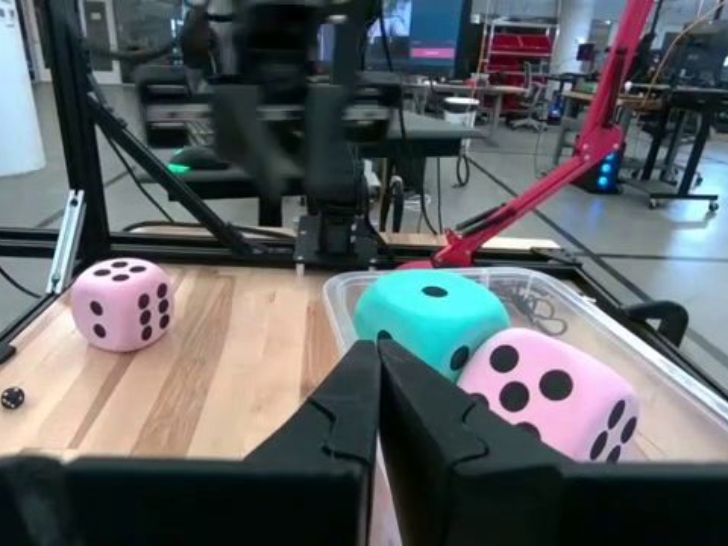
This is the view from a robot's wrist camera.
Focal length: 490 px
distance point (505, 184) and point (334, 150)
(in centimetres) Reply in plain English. Estimated: 424.0 cm.
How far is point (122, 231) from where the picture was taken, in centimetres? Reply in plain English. 78.9 cm, roughly.
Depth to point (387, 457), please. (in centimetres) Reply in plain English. The depth is 9.3 cm.
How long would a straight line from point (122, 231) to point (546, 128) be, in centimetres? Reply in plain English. I get 579.3 cm.
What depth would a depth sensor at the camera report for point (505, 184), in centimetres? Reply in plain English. About 433.5 cm from the camera.
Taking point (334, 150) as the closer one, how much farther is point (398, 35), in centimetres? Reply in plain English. 73.1 cm behind.
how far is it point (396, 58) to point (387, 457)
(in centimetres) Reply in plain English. About 110.7 cm.
